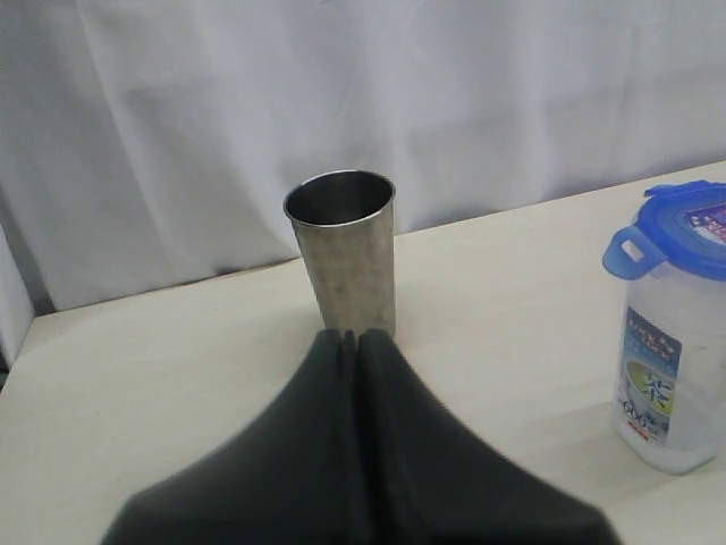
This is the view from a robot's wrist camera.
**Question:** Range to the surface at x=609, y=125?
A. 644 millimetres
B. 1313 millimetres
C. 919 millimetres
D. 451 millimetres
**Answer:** A

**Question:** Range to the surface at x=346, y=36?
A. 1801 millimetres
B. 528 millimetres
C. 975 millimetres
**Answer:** B

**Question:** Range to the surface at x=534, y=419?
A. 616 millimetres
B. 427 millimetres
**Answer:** B

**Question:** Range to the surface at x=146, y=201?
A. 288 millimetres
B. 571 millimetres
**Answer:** B

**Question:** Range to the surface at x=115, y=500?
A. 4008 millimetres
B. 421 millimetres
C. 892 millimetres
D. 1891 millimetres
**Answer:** B

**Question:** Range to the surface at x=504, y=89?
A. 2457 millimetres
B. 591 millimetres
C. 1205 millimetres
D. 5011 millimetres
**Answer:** B

